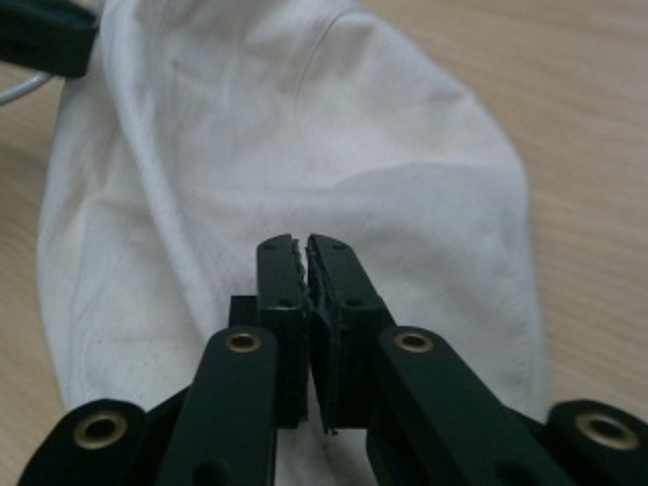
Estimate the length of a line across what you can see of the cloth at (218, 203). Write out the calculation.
Real span ~ 19.4 cm
Endpoints: (46, 200), (526, 210)
Span in the image = sqrt((526 - 46)**2 + (210 - 200)**2) = 480 px
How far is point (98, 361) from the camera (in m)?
0.147
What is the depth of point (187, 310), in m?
0.153
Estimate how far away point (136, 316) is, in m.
0.157
